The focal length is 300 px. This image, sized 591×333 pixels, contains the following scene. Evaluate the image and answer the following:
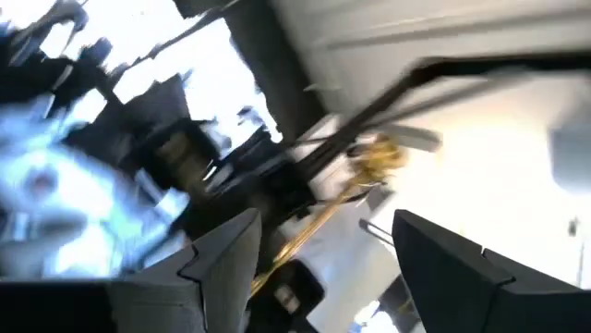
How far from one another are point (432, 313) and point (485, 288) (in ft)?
0.08

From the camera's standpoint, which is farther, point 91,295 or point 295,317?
point 295,317

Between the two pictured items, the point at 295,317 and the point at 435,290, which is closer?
the point at 435,290

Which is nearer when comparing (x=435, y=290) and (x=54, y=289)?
(x=54, y=289)

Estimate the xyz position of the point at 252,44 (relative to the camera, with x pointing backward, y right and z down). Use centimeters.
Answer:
(-300.0, -46.0, -125.3)

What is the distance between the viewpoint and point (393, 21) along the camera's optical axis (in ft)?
7.89

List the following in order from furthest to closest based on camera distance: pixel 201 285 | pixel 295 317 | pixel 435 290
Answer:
pixel 295 317
pixel 435 290
pixel 201 285

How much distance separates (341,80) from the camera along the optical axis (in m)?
3.24

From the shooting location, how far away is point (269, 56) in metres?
3.13

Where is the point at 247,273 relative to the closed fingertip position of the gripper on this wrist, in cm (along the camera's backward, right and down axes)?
(2.1, -2.5, 1.2)

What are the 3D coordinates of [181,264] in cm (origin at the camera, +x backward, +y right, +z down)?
(-6.5, -2.5, 2.0)

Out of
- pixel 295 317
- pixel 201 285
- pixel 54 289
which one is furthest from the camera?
pixel 295 317

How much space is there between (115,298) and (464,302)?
0.07 m

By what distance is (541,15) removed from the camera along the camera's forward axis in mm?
1601

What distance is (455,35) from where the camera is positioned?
209.2cm

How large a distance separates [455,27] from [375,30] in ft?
2.36

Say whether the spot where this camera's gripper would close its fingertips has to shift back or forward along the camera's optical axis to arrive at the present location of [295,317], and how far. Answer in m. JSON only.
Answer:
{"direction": "forward", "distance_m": 0.148}

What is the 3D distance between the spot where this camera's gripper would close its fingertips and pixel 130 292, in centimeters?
7.8

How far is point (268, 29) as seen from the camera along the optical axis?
10.065ft

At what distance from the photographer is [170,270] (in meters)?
0.06

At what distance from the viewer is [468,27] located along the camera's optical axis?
2.01m

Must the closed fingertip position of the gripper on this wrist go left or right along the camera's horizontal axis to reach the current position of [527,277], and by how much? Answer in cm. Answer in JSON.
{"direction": "right", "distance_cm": 3.6}

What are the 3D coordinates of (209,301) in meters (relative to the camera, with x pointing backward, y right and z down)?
(-0.062, -0.019, 0.027)

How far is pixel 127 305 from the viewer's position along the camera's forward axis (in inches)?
1.47

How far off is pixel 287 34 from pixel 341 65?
2.242 ft
